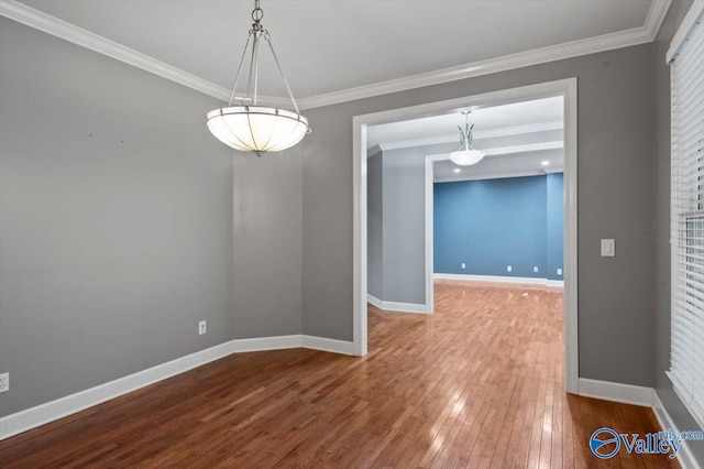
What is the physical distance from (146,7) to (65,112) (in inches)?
37.7

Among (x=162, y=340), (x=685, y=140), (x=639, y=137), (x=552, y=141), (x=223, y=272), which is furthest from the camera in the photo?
(x=552, y=141)

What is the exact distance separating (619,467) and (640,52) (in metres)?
2.78

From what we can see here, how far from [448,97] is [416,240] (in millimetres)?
3134

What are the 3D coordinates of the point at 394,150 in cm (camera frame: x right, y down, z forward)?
(72, -143, 657)

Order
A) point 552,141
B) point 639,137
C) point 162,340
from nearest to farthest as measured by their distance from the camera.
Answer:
point 639,137
point 162,340
point 552,141

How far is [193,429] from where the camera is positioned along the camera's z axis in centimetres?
251

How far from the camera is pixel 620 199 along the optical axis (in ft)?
9.52

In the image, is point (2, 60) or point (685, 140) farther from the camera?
point (2, 60)

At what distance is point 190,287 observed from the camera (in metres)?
3.67

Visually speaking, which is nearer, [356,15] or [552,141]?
[356,15]

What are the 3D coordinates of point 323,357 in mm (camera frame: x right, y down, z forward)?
(-288, 1260, 3971)

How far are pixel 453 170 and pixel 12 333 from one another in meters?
8.06

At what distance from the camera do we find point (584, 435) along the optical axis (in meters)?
2.41

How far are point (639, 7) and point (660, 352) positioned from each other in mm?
2277

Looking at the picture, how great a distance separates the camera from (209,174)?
3834 millimetres

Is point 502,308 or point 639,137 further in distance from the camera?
point 502,308

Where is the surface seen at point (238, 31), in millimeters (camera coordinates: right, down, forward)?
(-822, -1465, 2789)

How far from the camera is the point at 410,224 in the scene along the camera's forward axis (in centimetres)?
641

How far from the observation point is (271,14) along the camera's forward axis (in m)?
2.58

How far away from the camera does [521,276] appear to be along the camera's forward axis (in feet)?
31.4

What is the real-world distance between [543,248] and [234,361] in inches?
315

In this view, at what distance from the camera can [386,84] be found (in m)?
3.77
